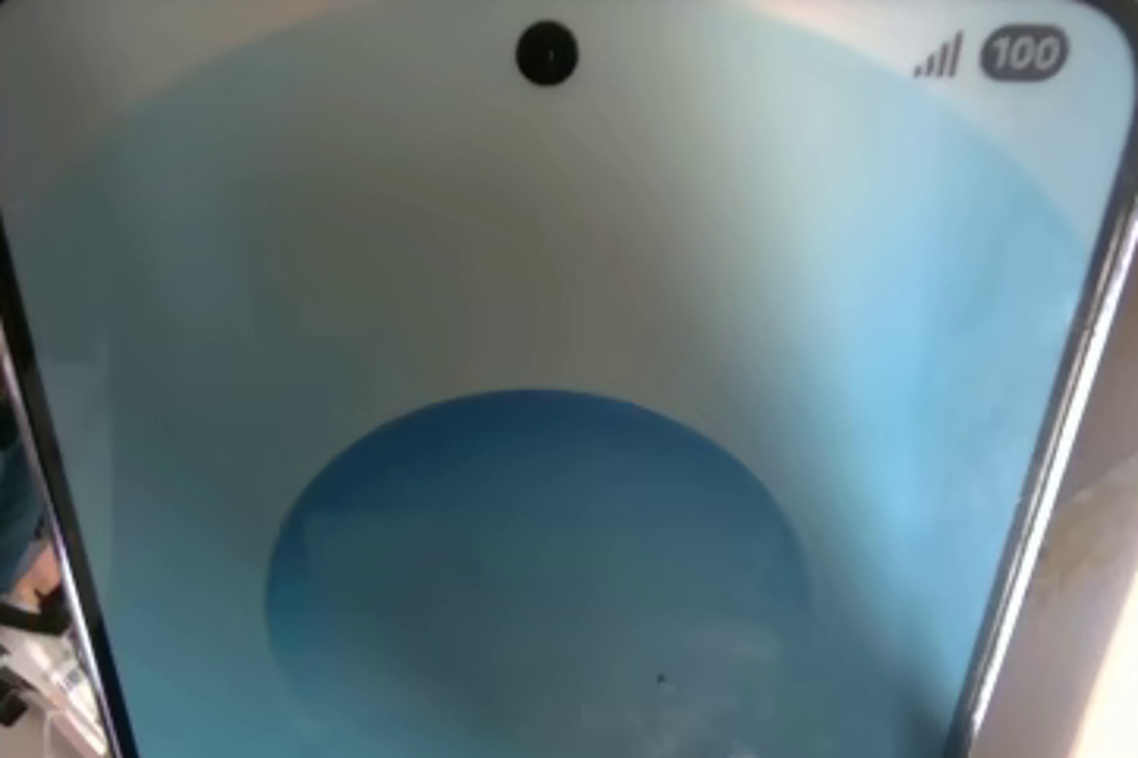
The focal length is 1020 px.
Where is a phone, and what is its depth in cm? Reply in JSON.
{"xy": [554, 265], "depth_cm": 6.9}
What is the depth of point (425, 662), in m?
0.083
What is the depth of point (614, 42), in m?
0.063
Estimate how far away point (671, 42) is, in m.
0.063
